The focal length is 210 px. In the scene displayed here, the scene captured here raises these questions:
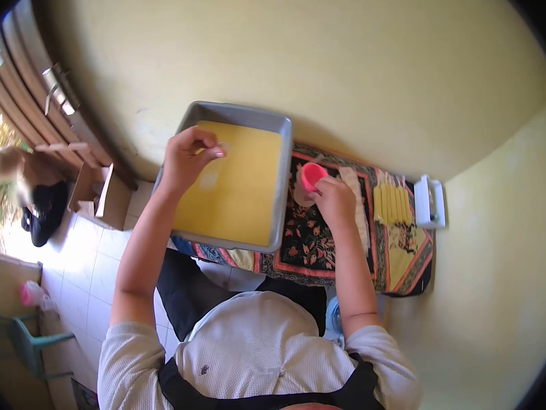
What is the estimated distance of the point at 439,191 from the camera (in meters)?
0.689

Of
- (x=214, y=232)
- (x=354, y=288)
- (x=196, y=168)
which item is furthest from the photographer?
(x=214, y=232)

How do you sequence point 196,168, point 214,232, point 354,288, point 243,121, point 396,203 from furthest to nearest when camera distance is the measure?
point 396,203 > point 243,121 > point 214,232 > point 354,288 > point 196,168

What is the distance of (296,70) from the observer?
0.631m

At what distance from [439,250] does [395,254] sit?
281 mm

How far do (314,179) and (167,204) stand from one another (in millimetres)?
347

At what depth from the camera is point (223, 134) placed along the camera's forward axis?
0.602 m

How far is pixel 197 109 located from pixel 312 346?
0.648m

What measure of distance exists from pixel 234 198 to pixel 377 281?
52.1 cm

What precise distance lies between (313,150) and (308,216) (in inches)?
9.36

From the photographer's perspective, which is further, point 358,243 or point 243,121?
point 243,121

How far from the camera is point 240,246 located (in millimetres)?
426

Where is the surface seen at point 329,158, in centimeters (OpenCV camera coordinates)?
(19.8, -16.1, 70.9)

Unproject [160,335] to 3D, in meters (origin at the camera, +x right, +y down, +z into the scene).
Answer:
(-0.643, 0.760, 0.915)

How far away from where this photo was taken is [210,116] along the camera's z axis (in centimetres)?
57.7

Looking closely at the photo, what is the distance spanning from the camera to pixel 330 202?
0.452 metres

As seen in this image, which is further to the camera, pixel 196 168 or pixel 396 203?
pixel 396 203

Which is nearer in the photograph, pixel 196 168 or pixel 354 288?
pixel 196 168

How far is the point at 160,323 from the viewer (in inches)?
35.93

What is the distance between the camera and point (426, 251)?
0.685 m

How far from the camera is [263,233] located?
523mm

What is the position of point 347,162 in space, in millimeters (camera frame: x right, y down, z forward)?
(270, -155, 720)

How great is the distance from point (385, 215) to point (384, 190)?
3.60 inches
